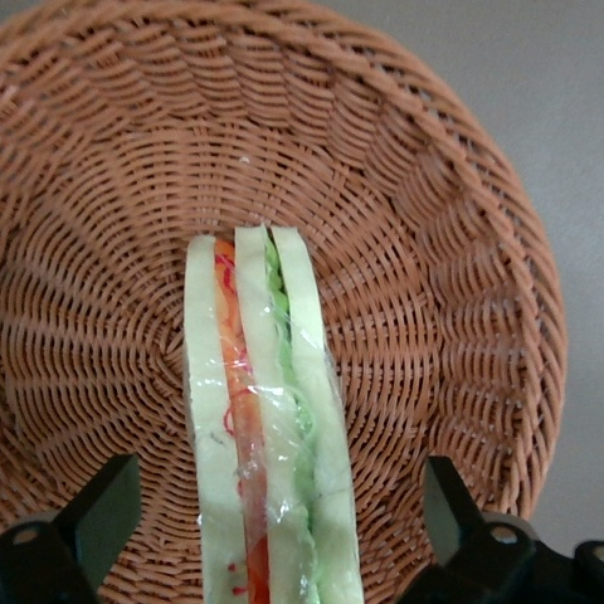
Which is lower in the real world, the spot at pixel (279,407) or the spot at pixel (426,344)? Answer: the spot at pixel (426,344)
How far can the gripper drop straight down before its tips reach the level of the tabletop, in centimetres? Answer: approx. 8.7 cm
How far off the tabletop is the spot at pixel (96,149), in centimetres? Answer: approx. 1.8 cm
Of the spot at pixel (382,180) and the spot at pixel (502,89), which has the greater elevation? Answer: the spot at pixel (382,180)
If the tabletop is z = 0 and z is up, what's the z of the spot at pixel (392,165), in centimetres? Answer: approx. 3.2 cm
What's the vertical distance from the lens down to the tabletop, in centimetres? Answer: approx. 23.9 cm
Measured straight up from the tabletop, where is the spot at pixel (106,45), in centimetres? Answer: approx. 4.7 cm
